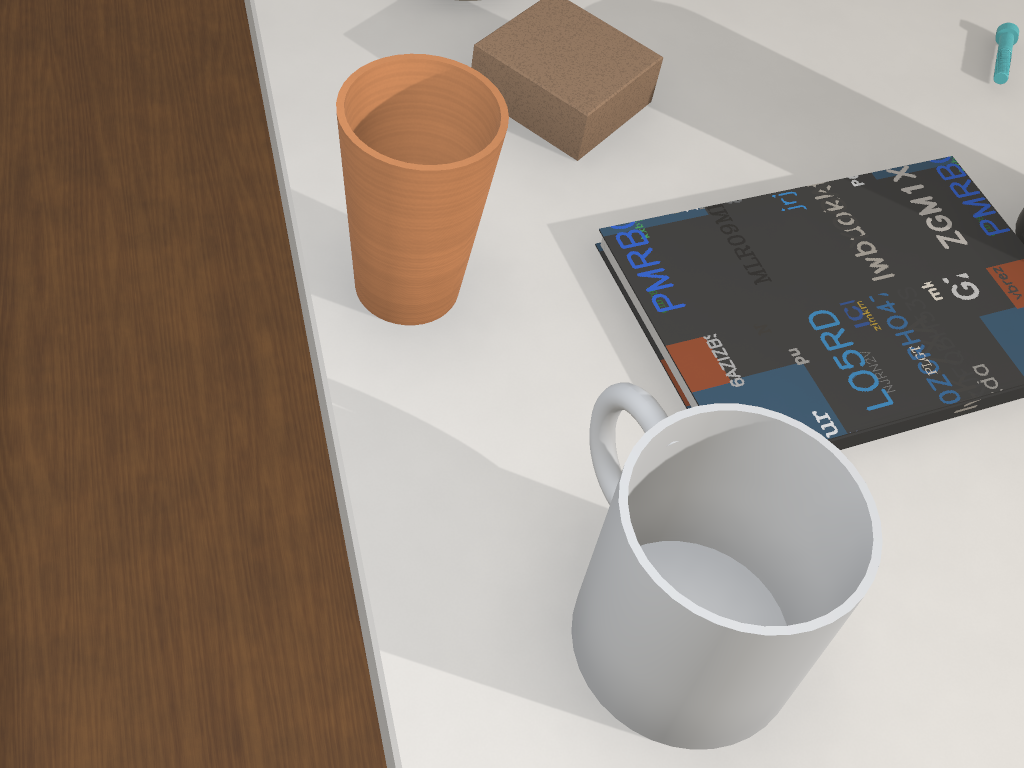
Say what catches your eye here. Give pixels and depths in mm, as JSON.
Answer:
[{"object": "mug", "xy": [729, 550], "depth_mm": 499}, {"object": "book", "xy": [835, 300], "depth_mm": 582}]

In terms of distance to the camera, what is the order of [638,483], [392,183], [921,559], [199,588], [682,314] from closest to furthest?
[638,483] → [392,183] → [921,559] → [682,314] → [199,588]

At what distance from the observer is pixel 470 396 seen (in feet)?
1.764

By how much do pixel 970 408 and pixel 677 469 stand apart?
0.178 m

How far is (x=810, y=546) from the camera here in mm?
458

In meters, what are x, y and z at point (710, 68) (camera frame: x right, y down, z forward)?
(0.107, -0.170, 0.689)

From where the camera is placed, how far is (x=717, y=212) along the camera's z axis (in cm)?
60.7

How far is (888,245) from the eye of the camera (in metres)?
0.608

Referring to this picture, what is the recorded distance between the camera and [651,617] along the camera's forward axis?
40.2 cm

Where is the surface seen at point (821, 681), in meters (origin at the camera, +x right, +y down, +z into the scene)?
(0.116, 0.111, 0.479)

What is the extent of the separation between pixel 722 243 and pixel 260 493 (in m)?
1.008

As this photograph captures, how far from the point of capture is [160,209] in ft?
5.742

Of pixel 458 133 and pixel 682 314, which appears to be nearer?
pixel 458 133

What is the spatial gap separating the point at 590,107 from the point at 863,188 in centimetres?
14.2

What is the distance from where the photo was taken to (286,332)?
64.97 inches

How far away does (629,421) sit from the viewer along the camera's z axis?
540mm

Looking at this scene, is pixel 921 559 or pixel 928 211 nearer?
pixel 921 559

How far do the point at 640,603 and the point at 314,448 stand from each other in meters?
1.180
